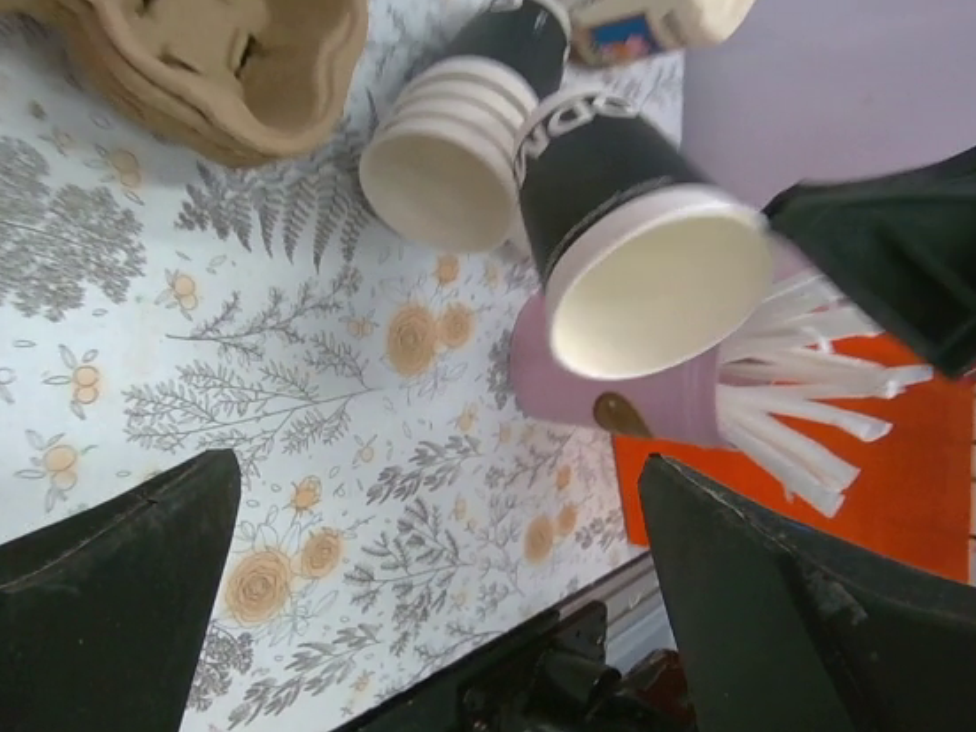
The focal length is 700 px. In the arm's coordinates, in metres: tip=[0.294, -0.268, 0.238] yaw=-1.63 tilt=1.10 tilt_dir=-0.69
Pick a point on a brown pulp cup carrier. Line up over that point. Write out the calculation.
Brown pulp cup carrier: pixel (231, 54)
Where the gripper would land: (55, 403)
Offset right in the image ≈ 0.059 m
Offset up in the image ≈ 0.150 m
Image right, in the arm's axes = (cos(yaw), sin(yaw)) = (cos(-1.63), sin(-1.63)) = (-0.059, -0.998)
Image up, in the arm's axes = (-sin(yaw), cos(yaw)) = (0.998, -0.059)
Move = offset right · image right + offset up · image up = 0.059 · (-0.059, -0.998) + 0.150 · (0.998, -0.059) = (0.146, -0.068) m
New position = tip + move = (0.294, -0.268) + (0.146, -0.068) = (0.440, -0.336) m
Length of the move = √(0.146² + (-0.068)²) = 0.161 m
Lined up before moving (within 0.02 m)? 0.161 ≥ 0.02, so no
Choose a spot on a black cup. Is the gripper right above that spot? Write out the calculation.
Black cup: pixel (518, 31)
Where the gripper would land: (55, 403)
Offset right in the image ≈ 0.211 m
Offset up in the image ≈ 0.197 m
Image right, in the arm's axes = (cos(yaw), sin(yaw)) = (cos(-1.63), sin(-1.63)) = (-0.059, -0.998)
Image up, in the arm's axes = (-sin(yaw), cos(yaw)) = (0.998, -0.059)
Move = offset right · image right + offset up · image up = 0.211 · (-0.059, -0.998) + 0.197 · (0.998, -0.059) = (0.184, -0.222) m
New position = tip + move = (0.294, -0.268) + (0.184, -0.222) = (0.478, -0.490) m
Length of the move = √(0.184² + (-0.222)²) = 0.288 m
Lined up (within 0.02 m)? 0.288 ≥ 0.02, so no
